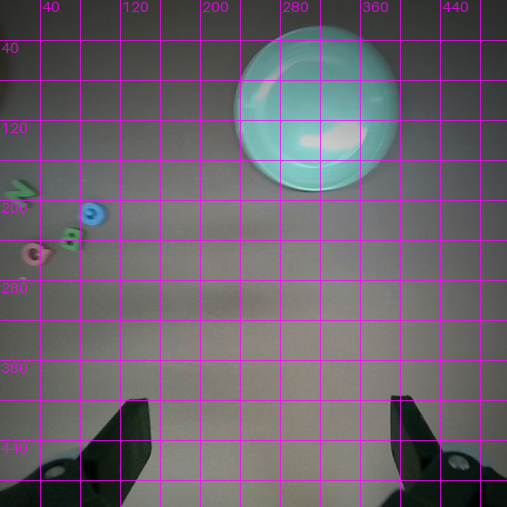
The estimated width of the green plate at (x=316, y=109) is 21.0 centimetres.
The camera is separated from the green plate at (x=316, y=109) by 52.3 centimetres.
